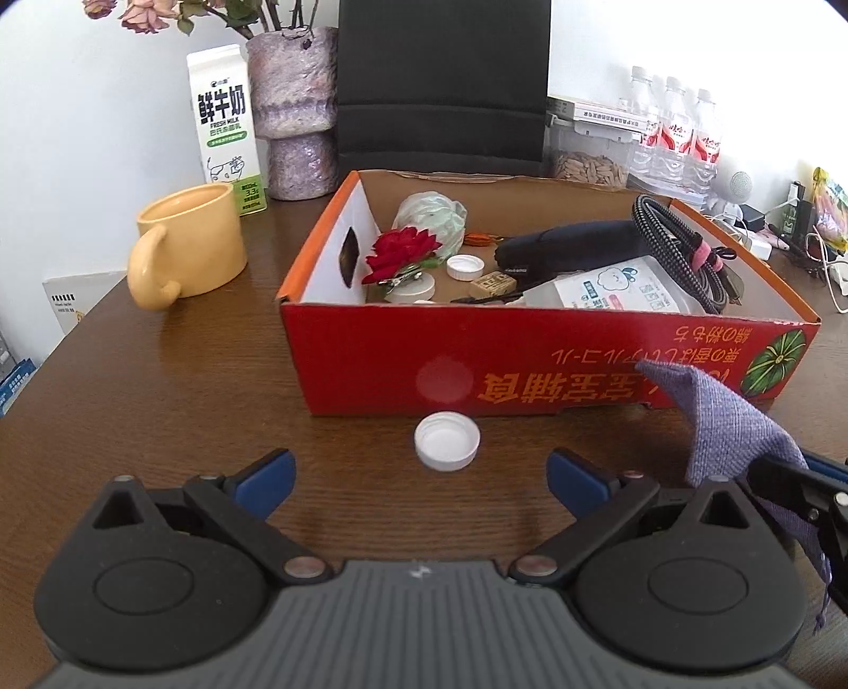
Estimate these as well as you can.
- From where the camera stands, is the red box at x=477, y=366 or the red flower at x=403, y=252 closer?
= red box
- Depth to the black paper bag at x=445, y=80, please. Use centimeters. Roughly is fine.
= 38
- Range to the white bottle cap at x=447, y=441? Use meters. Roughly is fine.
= 0.18
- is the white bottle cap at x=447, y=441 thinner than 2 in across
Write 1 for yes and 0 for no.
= 1
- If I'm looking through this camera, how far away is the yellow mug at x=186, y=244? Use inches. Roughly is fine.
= 11
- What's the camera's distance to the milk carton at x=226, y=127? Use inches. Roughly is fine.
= 15
